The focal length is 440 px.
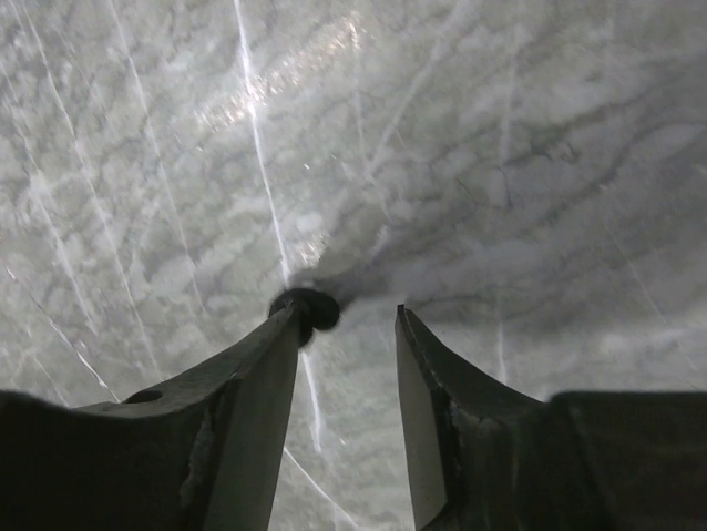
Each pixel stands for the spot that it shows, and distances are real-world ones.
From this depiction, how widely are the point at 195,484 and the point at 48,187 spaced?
16.0 cm

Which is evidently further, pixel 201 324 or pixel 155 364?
pixel 155 364

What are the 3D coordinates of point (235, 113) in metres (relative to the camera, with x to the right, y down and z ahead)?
(-0.037, -0.048, 0.137)

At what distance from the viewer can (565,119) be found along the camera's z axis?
11.2 cm

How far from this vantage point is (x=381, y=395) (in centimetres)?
17.6

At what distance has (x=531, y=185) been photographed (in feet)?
0.402

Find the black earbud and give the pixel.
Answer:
[306,308]

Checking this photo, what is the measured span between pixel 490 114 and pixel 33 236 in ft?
0.625

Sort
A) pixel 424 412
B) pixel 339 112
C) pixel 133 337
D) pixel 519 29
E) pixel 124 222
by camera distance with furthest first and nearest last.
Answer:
pixel 133 337 → pixel 124 222 → pixel 339 112 → pixel 519 29 → pixel 424 412

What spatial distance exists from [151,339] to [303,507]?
0.118 metres

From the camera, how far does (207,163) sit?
148 millimetres

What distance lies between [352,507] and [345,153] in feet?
0.578

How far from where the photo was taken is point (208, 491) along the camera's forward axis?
66 mm

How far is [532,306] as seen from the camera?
14.0cm

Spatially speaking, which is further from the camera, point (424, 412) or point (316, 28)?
point (316, 28)

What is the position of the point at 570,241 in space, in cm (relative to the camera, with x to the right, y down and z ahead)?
(6.4, -0.7, 12.7)

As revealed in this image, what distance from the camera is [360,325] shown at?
16.2cm

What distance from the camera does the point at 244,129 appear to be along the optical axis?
0.138 m
